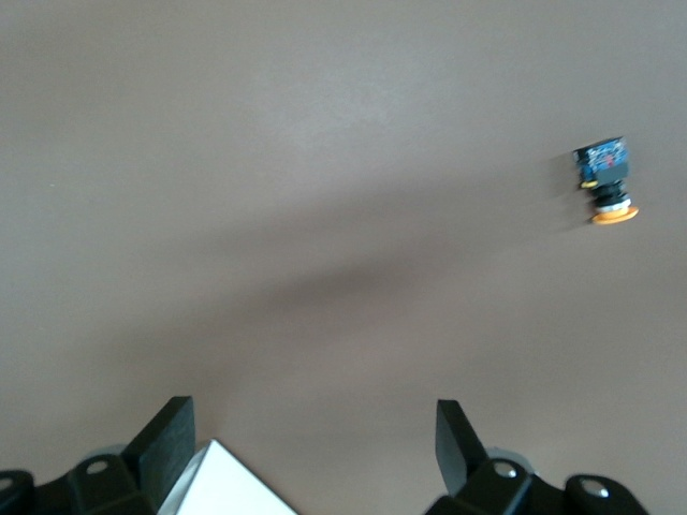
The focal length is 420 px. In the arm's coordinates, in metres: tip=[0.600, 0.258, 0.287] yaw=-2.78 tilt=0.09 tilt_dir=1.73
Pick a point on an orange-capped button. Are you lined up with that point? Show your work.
Orange-capped button: pixel (603, 181)
Going straight down, the gripper lands at: (338, 258)
Offset right in the picture ~ 0.259 m
Offset up in the picture ~ 0.080 m
Picture right, in the arm's axes = (cos(yaw), sin(yaw)) = (cos(-2.78), sin(-2.78)) = (-0.935, -0.354)
Picture up, in the arm's axes = (-sin(yaw), cos(yaw)) = (0.354, -0.935)
Move = offset right * picture right + offset up * picture up = 0.259 * (-0.935, -0.354) + 0.080 * (0.354, -0.935) = (-0.214, -0.166) m
New position = tip + move = (0.600, 0.258) + (-0.214, -0.166) = (0.386, 0.092) m
Distance to move = sqrt((-0.214)**2 + (-0.166)**2) = 0.271 m
Lined up (within 0.02 m)? 0.271 >= 0.02, so no
